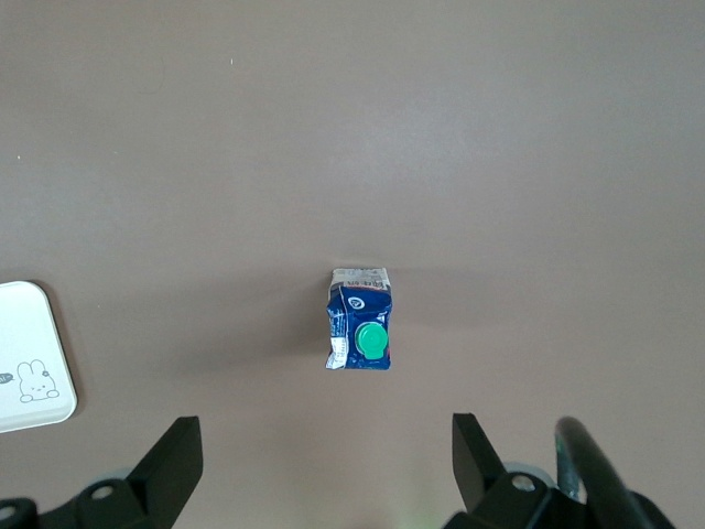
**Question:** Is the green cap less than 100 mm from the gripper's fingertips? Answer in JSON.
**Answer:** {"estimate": false}

